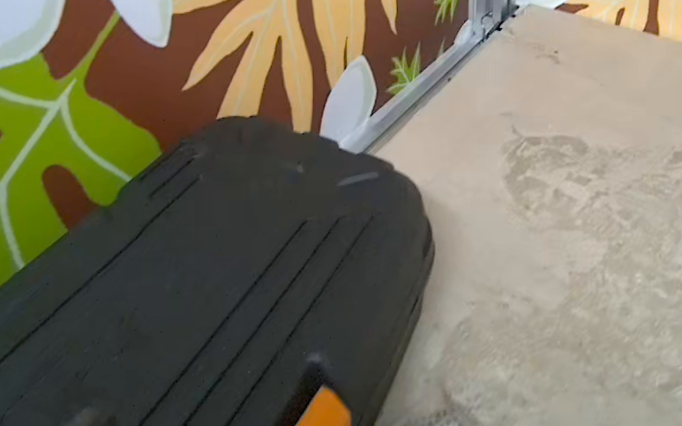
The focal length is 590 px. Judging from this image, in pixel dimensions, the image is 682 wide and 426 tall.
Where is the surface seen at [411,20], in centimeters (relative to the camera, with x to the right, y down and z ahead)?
(6.1, -15.4, 48.3)

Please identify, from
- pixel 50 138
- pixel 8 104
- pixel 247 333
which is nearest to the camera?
pixel 247 333

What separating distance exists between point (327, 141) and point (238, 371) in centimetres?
11.7

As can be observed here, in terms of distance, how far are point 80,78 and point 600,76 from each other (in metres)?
0.349

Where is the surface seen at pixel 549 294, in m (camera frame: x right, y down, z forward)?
(0.107, 0.037, 0.300)

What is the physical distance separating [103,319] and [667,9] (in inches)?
18.94

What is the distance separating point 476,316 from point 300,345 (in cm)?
11.2

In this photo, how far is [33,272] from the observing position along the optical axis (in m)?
0.254

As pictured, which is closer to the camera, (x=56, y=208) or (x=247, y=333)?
(x=247, y=333)

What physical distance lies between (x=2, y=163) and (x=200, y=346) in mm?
123

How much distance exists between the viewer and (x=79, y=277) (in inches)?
9.76

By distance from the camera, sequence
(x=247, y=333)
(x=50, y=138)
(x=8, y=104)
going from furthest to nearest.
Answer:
1. (x=50, y=138)
2. (x=8, y=104)
3. (x=247, y=333)

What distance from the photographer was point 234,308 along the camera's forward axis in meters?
0.231

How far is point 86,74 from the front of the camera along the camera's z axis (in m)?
0.280

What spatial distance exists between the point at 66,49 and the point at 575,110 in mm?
312

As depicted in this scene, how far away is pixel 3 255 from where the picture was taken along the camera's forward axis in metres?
0.288

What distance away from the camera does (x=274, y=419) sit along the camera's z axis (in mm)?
204

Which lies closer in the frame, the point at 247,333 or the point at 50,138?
the point at 247,333

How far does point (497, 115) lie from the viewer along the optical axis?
40.5cm

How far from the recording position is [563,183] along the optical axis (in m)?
0.350

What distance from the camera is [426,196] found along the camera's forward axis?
0.358 metres

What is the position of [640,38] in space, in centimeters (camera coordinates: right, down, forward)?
(25.2, -13.7, 45.6)
